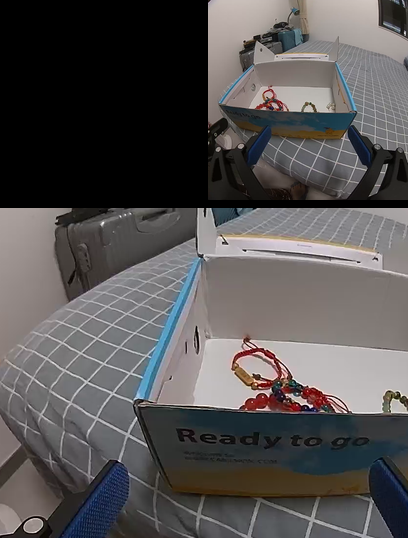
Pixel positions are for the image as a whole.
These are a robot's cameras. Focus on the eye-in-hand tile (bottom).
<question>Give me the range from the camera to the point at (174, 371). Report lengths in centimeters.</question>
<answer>It's about 24.3 centimeters away.</answer>
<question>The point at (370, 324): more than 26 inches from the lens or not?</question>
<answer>no</answer>
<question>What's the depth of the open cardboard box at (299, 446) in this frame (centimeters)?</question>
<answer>I'd estimate 18.2 centimeters.</answer>
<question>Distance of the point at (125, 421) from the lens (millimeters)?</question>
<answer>316 millimeters or so.</answer>
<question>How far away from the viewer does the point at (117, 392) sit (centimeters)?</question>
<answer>34.5 centimeters from the camera.</answer>
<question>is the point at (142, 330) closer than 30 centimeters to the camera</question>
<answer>no</answer>
